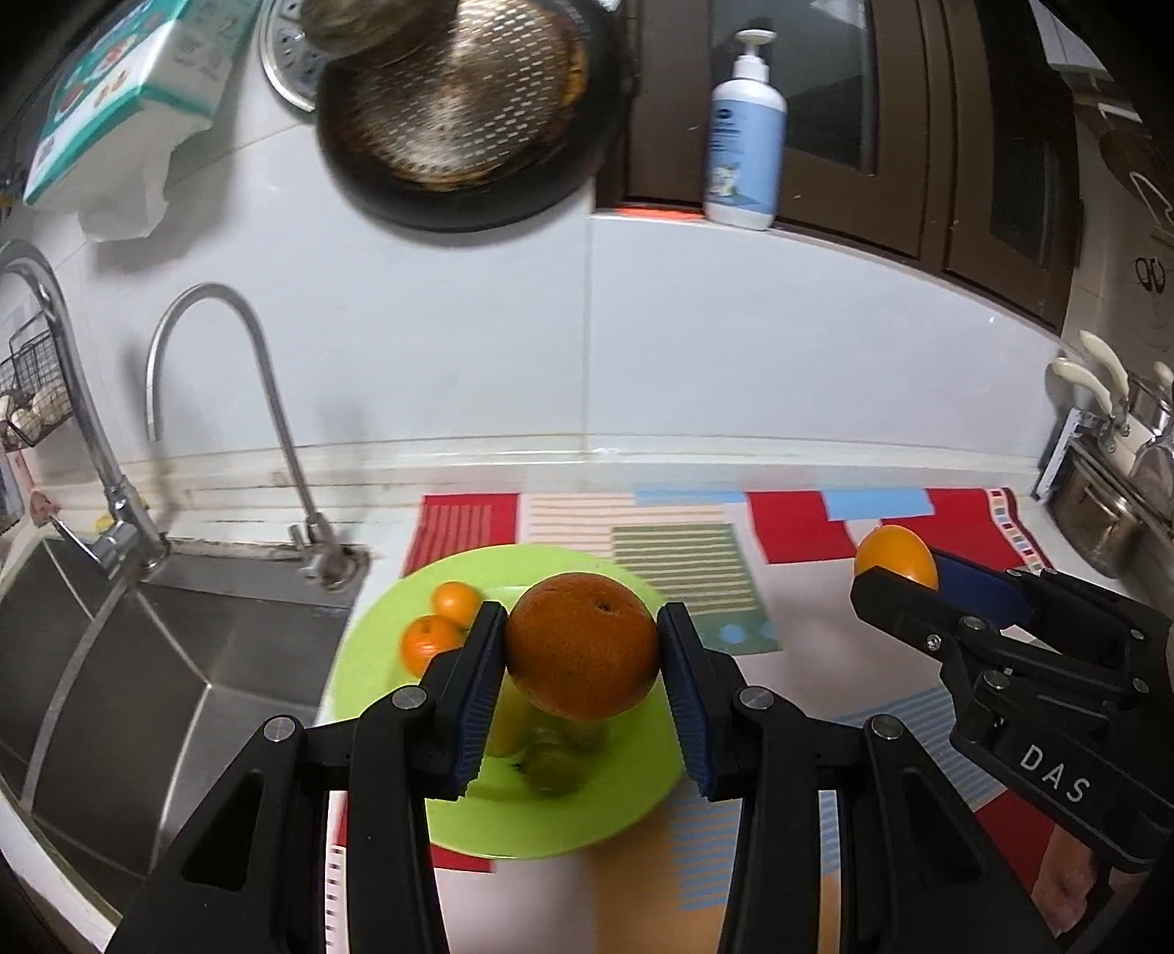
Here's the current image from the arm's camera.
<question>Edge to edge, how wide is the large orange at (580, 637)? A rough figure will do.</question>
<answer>4 centimetres</answer>
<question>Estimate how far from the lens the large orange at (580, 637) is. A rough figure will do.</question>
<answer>10 centimetres</answer>
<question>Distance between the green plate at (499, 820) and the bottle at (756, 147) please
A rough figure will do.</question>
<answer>46 centimetres</answer>
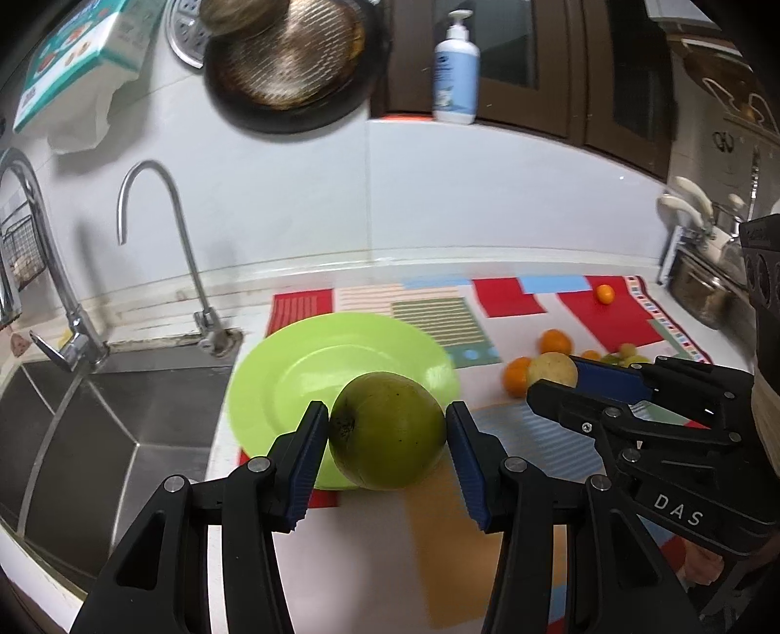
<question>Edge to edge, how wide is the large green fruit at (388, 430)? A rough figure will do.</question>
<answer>5 centimetres</answer>
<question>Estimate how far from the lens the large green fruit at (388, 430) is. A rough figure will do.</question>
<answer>10 centimetres</answer>
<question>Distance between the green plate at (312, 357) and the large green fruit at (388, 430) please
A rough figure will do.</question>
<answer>23 centimetres</answer>
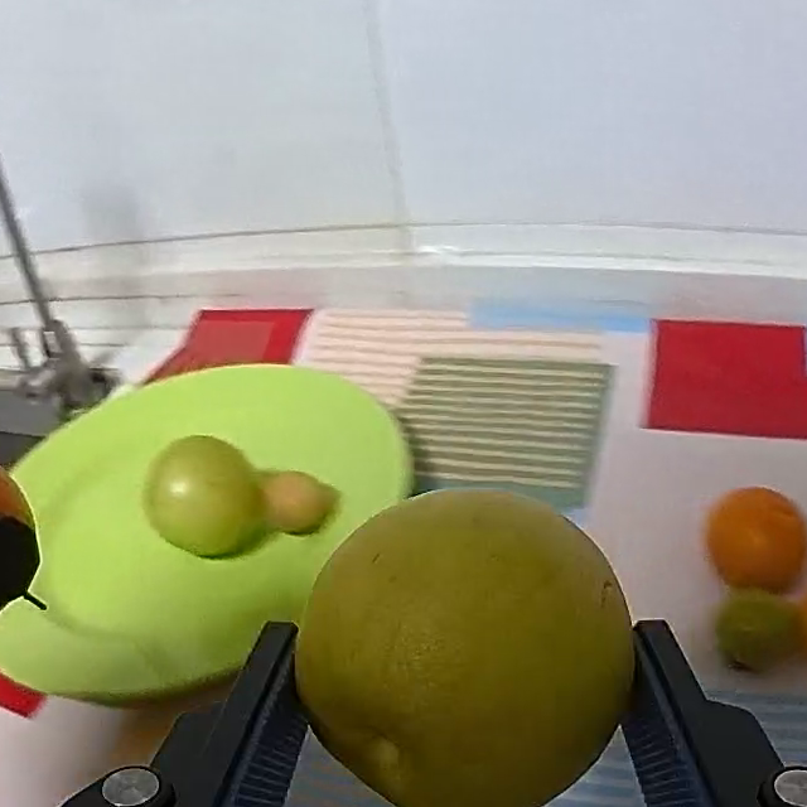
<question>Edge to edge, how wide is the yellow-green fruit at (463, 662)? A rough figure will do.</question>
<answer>5 centimetres</answer>
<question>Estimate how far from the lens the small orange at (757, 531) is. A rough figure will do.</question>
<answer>26 centimetres</answer>
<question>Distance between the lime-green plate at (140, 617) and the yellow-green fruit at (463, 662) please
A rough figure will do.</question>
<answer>24 centimetres</answer>
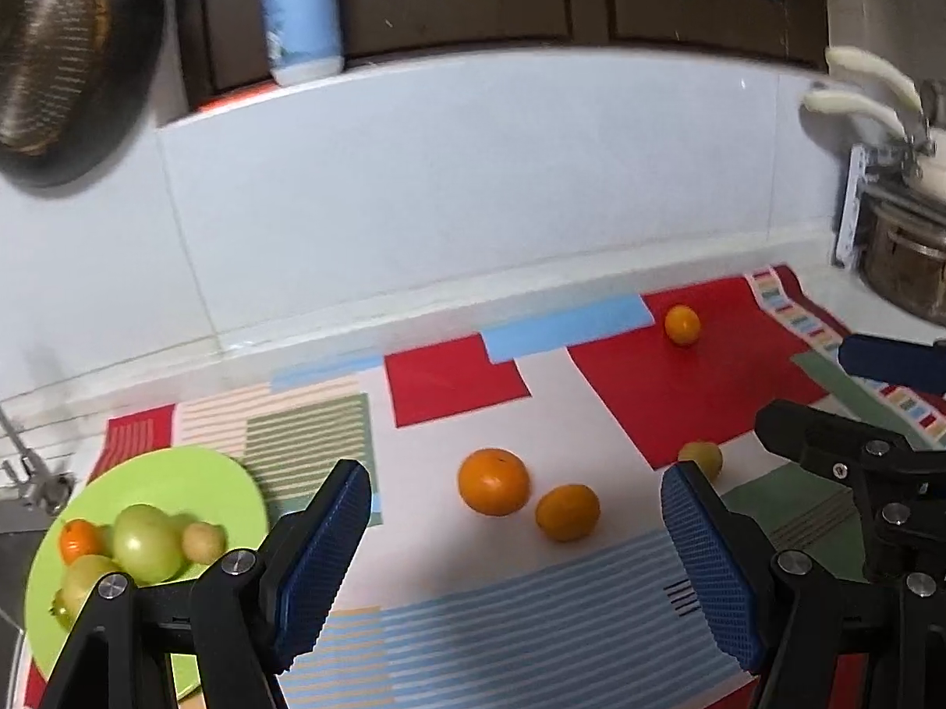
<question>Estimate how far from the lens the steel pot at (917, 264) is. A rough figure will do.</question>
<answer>39 centimetres</answer>
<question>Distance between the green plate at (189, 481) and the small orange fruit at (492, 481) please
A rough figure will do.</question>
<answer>22 centimetres</answer>
